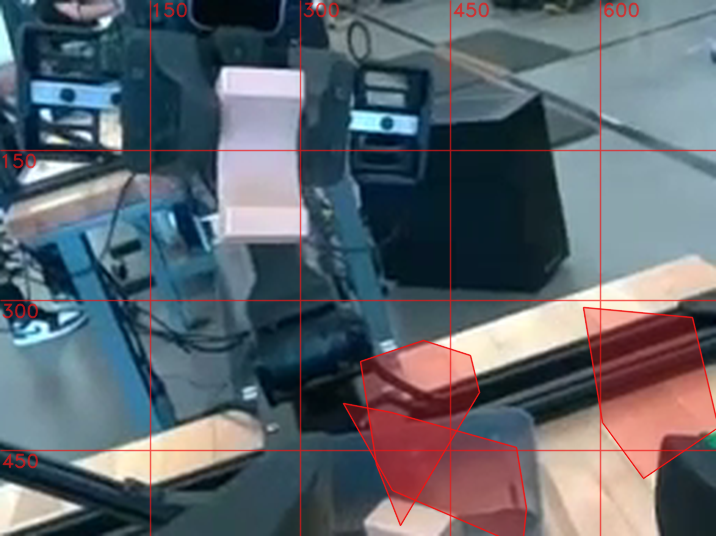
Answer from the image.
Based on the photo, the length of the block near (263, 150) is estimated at 7.4 centimetres.
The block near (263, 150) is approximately 3.6 centimetres in width.
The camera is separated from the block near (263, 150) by 39.1 centimetres.
